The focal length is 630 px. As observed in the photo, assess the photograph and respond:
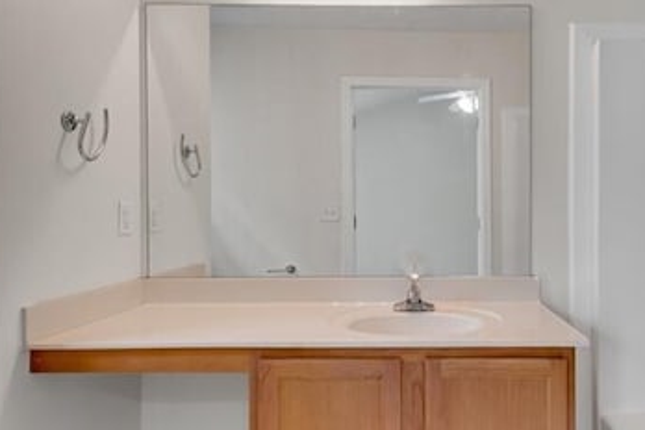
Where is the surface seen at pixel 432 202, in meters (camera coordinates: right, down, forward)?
(0.42, -0.05, 2.32)

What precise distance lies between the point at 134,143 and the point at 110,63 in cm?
30

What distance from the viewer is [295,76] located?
94.6 inches

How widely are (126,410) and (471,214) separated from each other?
1.45 m

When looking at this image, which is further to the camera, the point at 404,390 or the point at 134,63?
the point at 134,63

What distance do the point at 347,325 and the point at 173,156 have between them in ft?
3.15

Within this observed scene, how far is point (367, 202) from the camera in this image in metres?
2.35

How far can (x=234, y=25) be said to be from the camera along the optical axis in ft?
7.87

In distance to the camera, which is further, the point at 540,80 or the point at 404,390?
the point at 540,80

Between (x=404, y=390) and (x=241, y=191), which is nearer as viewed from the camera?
(x=404, y=390)

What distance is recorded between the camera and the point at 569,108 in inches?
86.9

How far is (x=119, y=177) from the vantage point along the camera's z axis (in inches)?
90.2

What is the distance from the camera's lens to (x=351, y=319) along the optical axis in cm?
207

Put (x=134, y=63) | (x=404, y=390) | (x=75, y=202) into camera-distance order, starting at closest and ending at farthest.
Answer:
(x=404, y=390)
(x=75, y=202)
(x=134, y=63)

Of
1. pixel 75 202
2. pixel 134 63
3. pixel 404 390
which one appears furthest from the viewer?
pixel 134 63

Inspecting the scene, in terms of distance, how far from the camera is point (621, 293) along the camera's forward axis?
2.14 meters

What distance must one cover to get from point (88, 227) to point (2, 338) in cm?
47

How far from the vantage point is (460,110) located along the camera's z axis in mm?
2293

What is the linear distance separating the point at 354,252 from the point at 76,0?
47.7 inches

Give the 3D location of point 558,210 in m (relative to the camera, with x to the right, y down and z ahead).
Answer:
(0.88, -0.02, 2.23)

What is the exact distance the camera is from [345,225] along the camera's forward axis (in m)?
2.36

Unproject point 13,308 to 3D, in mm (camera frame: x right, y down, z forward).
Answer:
(-779, 240, 1764)

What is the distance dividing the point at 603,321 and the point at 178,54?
1.86 metres
